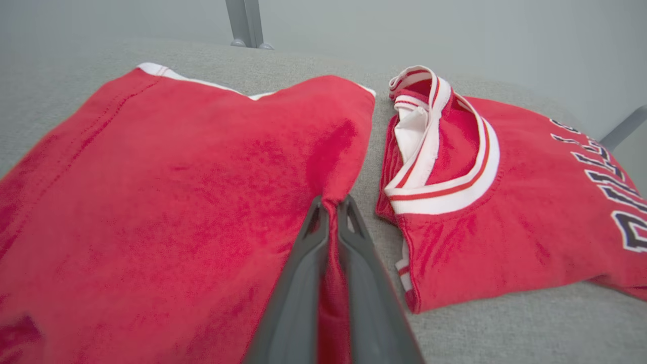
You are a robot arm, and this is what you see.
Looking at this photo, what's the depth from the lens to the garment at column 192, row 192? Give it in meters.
0.128
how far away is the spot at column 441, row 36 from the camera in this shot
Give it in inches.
20.0
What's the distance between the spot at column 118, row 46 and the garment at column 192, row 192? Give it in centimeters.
28.6
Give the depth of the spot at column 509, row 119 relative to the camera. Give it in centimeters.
21.1
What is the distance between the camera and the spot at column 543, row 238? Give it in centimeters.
13.9
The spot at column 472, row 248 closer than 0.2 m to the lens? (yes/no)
yes
